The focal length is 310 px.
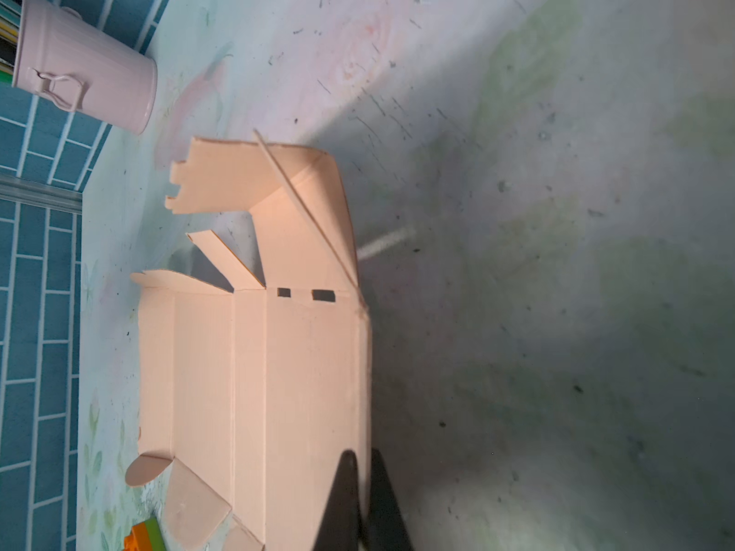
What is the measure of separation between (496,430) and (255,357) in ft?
0.40

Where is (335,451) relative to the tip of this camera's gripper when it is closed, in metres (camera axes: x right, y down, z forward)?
(-0.008, 0.009, 0.024)

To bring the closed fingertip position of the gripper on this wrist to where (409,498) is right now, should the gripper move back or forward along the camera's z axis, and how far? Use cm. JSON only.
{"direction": "forward", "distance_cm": 4.1}

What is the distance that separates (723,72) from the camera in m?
0.09

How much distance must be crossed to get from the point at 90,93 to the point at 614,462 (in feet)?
1.76

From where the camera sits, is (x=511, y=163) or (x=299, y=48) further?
(x=299, y=48)

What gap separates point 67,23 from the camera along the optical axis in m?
0.33

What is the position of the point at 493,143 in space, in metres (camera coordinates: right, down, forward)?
(0.050, -0.049, 0.128)

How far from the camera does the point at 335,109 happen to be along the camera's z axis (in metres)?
0.19

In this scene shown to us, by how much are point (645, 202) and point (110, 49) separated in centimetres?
51.5

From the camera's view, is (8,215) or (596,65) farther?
(8,215)

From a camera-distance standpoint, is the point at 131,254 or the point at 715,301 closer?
the point at 715,301

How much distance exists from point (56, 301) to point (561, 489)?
83.1 cm

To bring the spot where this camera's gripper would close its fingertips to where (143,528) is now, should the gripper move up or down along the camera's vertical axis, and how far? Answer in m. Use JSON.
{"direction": "down", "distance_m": 0.166}

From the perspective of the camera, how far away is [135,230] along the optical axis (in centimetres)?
40.1

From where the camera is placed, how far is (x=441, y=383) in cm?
13.0

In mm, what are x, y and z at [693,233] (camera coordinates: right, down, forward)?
(92, -11, 91)

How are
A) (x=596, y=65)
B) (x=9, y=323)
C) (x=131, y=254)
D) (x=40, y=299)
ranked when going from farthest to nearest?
(x=40, y=299) → (x=9, y=323) → (x=131, y=254) → (x=596, y=65)

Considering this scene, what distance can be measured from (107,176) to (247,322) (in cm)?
53.7

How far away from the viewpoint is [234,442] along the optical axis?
18.3 centimetres

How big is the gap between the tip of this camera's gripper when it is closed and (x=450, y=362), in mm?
56

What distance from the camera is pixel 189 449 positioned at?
228mm

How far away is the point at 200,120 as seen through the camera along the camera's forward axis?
304 millimetres

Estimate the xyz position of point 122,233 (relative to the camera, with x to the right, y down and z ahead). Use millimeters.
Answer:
(-353, -56, 438)

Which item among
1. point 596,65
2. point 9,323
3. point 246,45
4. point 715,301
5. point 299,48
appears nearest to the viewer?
point 715,301

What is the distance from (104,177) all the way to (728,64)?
71.5cm

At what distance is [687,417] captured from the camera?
87mm
